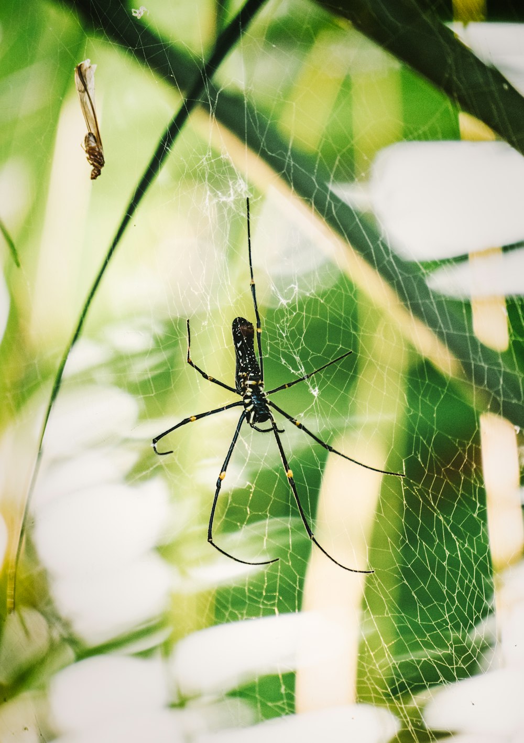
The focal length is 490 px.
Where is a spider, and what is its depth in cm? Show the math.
Pixel: (259, 409)
Opposite edges: (247, 201), (277, 557)
Size in the image = √((277 - 247)² + (557 - 201)²) = 357 px
Real size ≈ 12.5 cm
Depth = focal length · real size / size in the image = 490 · 12.5 / 357 = 17.2 cm
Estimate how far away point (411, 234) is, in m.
0.200
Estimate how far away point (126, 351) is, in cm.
21.8
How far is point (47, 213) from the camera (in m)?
0.229
